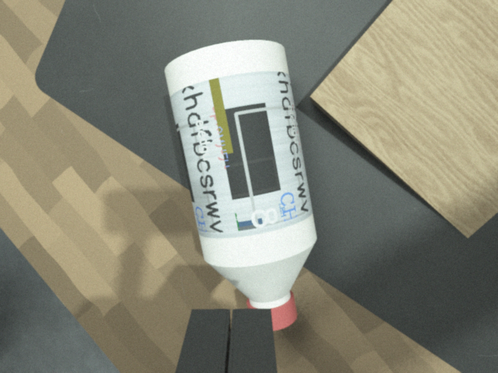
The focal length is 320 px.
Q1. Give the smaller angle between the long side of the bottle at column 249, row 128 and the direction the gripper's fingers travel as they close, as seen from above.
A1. 80 deg.

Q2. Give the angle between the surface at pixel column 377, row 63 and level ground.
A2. 10 deg.

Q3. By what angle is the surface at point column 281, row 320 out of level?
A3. 29 deg.

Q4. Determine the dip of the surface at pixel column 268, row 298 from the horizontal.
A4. 36 deg.

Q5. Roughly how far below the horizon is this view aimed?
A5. 77 deg.

